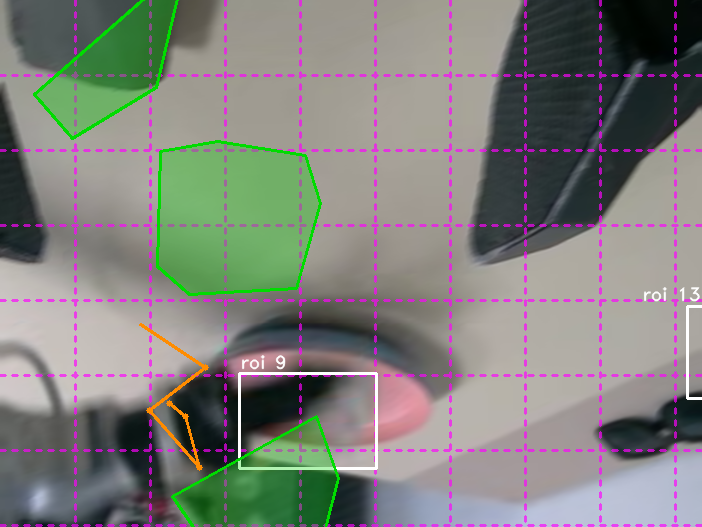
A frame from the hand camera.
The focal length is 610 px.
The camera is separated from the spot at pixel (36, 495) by 13 in.
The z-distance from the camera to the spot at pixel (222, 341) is 19 in.
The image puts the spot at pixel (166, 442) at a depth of 14 in.
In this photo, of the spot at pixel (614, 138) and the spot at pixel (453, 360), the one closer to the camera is the spot at pixel (614, 138).
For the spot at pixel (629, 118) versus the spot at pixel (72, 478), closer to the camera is the spot at pixel (629, 118).
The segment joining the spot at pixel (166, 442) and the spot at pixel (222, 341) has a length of 6 in.
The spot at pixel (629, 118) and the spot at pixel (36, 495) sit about 15 in from each other.
